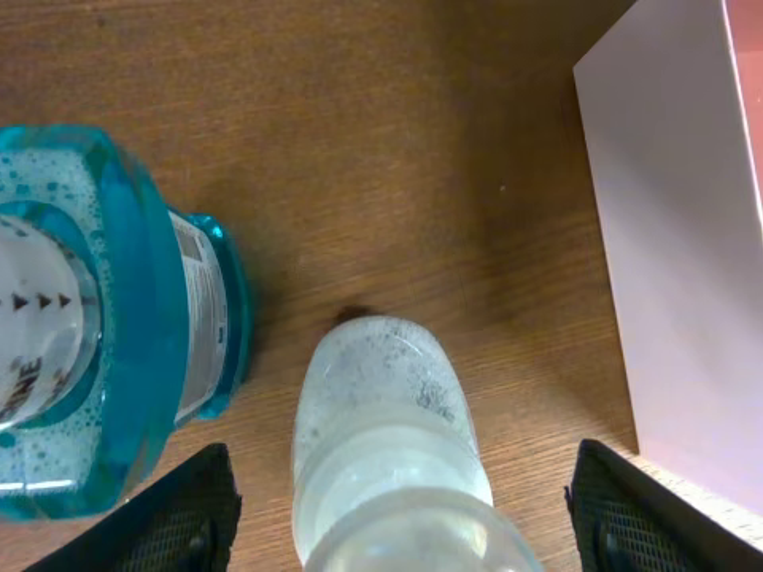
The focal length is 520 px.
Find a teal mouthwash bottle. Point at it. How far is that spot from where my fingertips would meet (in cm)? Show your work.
Where the fingertips would meet: pixel (403, 469), depth ≈ 9.5 cm
Teal mouthwash bottle: pixel (77, 302), depth ≈ 7.8 cm
Ahead = object depth − fingertip depth = 7.8 − 9.5 = -1.7 cm
Right of the fingertips ≈ -5.0 cm
Down from the fingertips ≈ -3.1 cm
Total distance = √(ahead² + right² + down²) = √((-1.7)² + (-5.0)² + (-3.1)²) = 6.1 cm
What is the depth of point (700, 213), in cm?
17.4
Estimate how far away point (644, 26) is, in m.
0.190
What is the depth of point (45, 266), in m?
0.073
